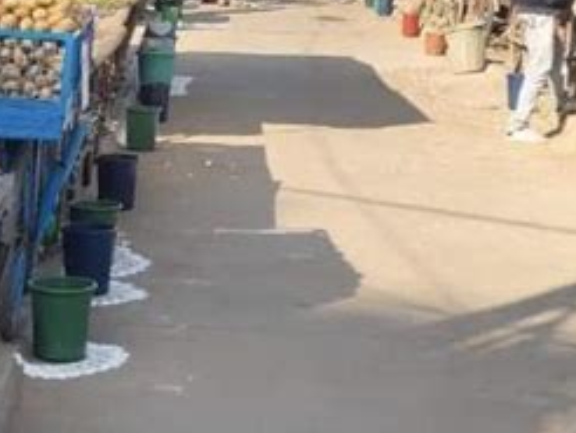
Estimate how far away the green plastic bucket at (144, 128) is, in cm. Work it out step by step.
Opposite edges: (142, 105), (142, 153)
Physical size ≈ 39.2 cm
Apparent size = 153 - 105 = 48 px
Focal length ≈ 1570 px
Distance from the camera = focal length · physical size / apparent size = 1570 · 39.2 / 48 = 1282.2 cm
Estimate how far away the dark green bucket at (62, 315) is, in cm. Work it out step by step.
Opposite edges: (61, 276), (61, 365)
Physical size ≈ 39.7 cm
Apparent size = 365 - 276 = 89 px
Distance from the camera = focal length · physical size / apparent size = 1570 · 39.7 / 89 = 700.3 cm
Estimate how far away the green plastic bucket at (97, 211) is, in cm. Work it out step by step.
Opposite edges: (69, 208), (119, 215)
Physical size ≈ 27.1 cm
Apparent size = √((119 - 69)² + (215 - 208)²) = 50 px
Distance from the camera = focal length · physical size / apparent size = 1570 · 27.1 / 50 = 850.9 cm
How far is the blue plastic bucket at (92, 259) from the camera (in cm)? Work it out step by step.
Opposite edges: (95, 223), (96, 296)
Physical size ≈ 37.6 cm
Apparent size = √((96 - 95)² + (296 - 223)²) = 73 px
Distance from the camera = focal length · physical size / apparent size = 1570 · 37.6 / 73 = 808.7 cm
